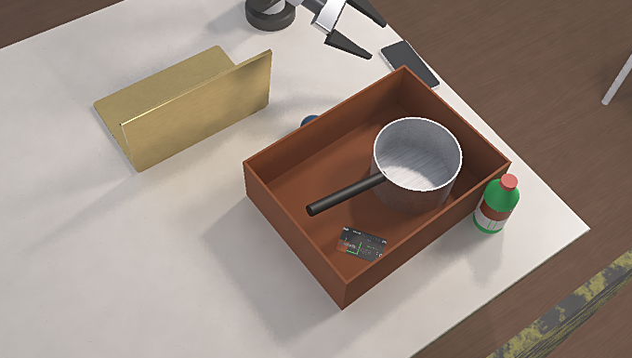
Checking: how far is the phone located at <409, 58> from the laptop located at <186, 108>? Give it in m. Approx. 0.55m.
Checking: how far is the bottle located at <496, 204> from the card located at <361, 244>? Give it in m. Approx. 0.26m.
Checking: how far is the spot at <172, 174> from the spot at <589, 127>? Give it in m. Approx. 1.87m.
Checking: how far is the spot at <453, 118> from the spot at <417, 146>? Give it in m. Approx. 0.11m.
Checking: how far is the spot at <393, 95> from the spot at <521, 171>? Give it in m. Approx. 0.31m.
